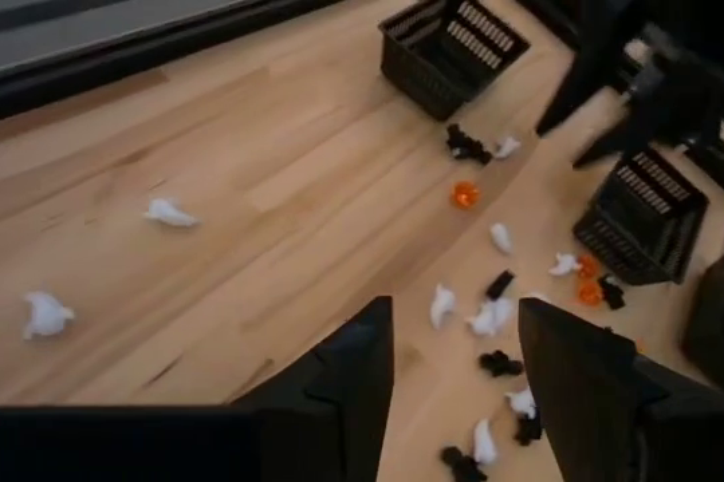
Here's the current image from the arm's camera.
my fingertips and the white ghost at [51, 313]: how far apart?
a. 377 mm b. 262 mm
b. 262 mm
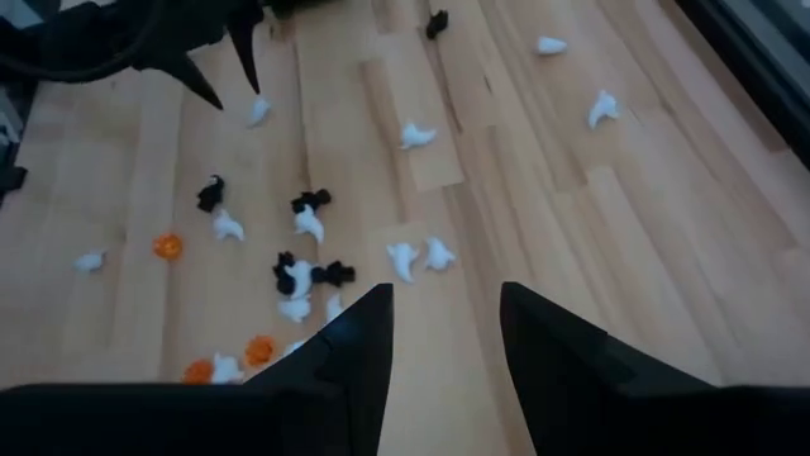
my fingertips and the orange pumpkin at [167, 246]: how far apart?
a. 700 mm b. 340 mm c. 1441 mm d. 165 mm
b. 340 mm
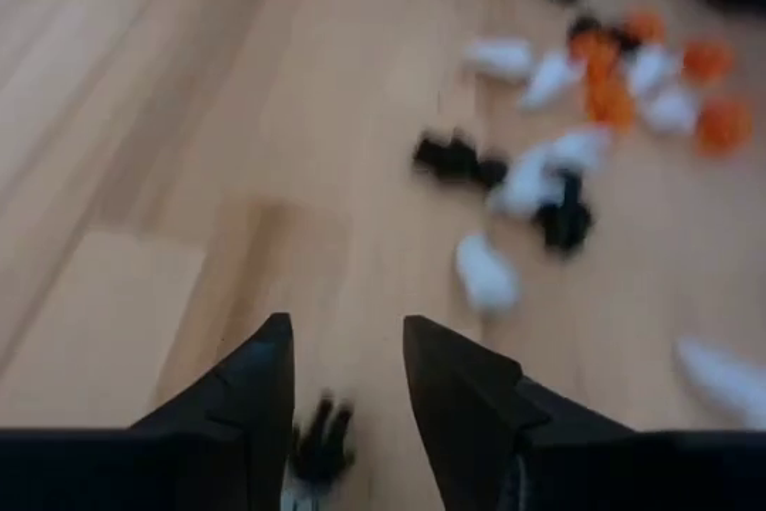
my fingertips and the white ghost at [487, 271]: how far apart?
a. 123 mm b. 239 mm c. 63 mm d. 463 mm
c. 63 mm
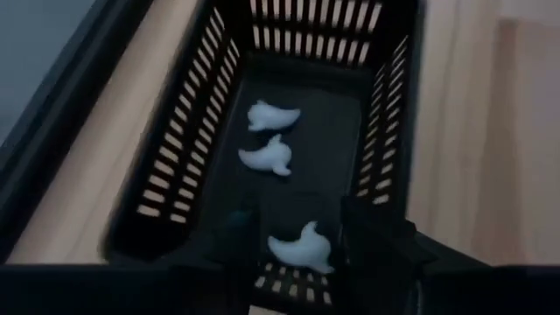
my fingertips and the white ghost at [304, 253]: how far apart?
a. 73 mm b. 31 mm c. 20 mm d. 47 mm
d. 47 mm
